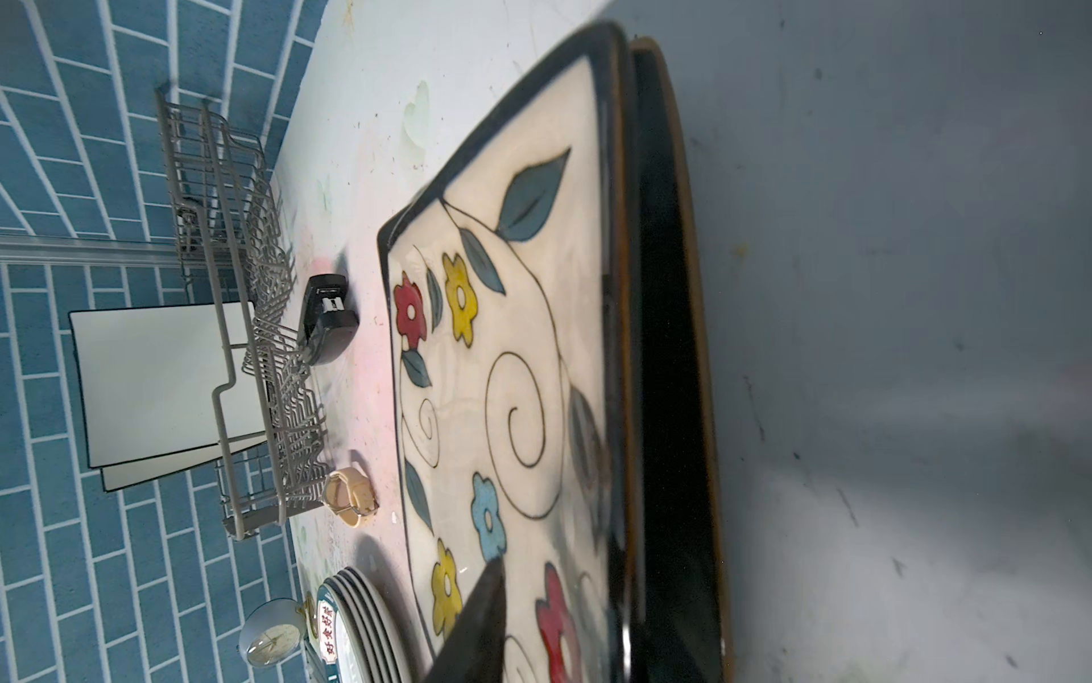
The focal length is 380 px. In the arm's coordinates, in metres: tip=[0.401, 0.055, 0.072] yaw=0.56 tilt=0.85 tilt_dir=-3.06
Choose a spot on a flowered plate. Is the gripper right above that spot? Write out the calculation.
Flowered plate: at (506, 254)
Spot straight below the gripper: (553, 572)
Gap right in the image ≈ -0.022 m
Gap up in the image ≈ 0.074 m
Image right, in the arm's axes = (cos(yaw), sin(yaw)) = (cos(0.56), sin(0.56)) = (0.847, 0.531)
Image up, in the arm's axes = (-sin(yaw), cos(yaw)) = (-0.531, 0.847)
Move = gap right × image right + gap up × image up = -0.022 × (0.847, 0.531) + 0.074 × (-0.531, 0.847) = (-0.058, 0.051) m
Target = tip + move = (0.401, 0.055) + (-0.058, 0.051) = (0.343, 0.106) m
Length of the move = √((-0.058)² + 0.051²) = 0.077 m
Lined up (within 0.02 m)? 0.077 ≥ 0.02, so no
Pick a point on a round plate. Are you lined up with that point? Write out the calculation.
Round plate: at (369, 589)
Spot straight below the gripper: (553, 572)
Gap right in the image ≈ -0.275 m
Gap up in the image ≈ -0.171 m
Image right, in the arm's axes = (cos(yaw), sin(yaw)) = (cos(0.56), sin(0.56)) = (0.847, 0.531)
Image up, in the arm's axes = (-sin(yaw), cos(yaw)) = (-0.531, 0.847)
Move = gap right × image right + gap up × image up = -0.275 × (0.847, 0.531) + (-0.171) × (-0.531, 0.847) = (-0.142, -0.291) m
Target = tip + move = (0.401, 0.055) + (-0.142, -0.291) = (0.259, -0.236) m
Length of the move = √((-0.142)² + (-0.291)²) = 0.324 m
Lined up (within 0.02 m)? 0.324 ≥ 0.02, so no
